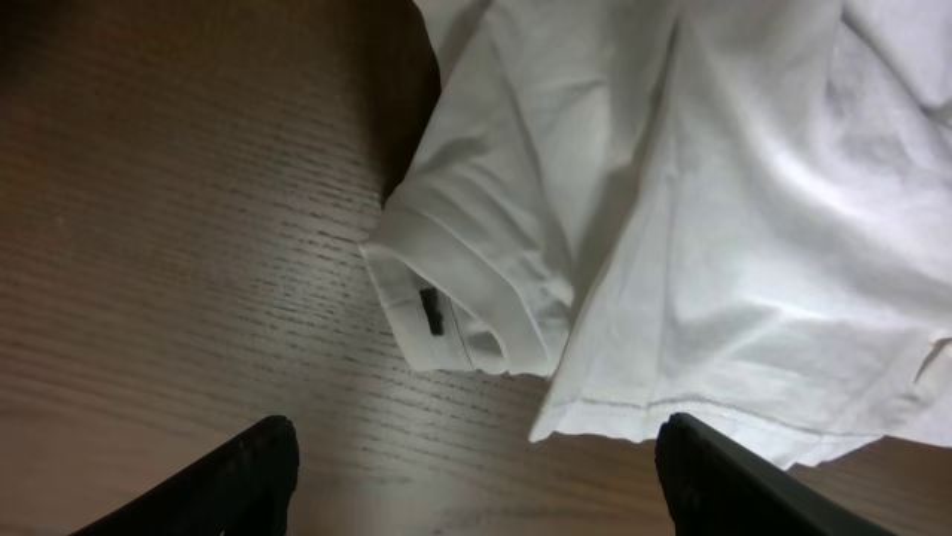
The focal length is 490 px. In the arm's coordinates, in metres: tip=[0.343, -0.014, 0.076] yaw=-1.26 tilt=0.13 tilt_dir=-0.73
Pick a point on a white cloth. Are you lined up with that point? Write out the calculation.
White cloth: at (673, 195)
Where the gripper would land: (453, 289)
Offset right in the picture: about 0.076 m
Offset up in the picture: about 0.028 m
Picture right, in the arm's axes = (cos(yaw), sin(yaw)) = (cos(-1.26), sin(-1.26)) = (0.306, -0.952)
Picture up, in the arm's axes = (-sin(yaw), cos(yaw)) = (0.952, 0.306)
Move = offset right * picture right + offset up * picture up = 0.076 * (0.306, -0.952) + 0.028 * (0.952, 0.306) = (0.050, -0.064) m
New position = tip + move = (0.343, -0.014) + (0.050, -0.064) = (0.393, -0.078) m
Distance to move = sqrt(0.050^2 + (-0.064)^2) = 0.081 m
Lined up (within 0.02 m)? 0.081 >= 0.02, so no
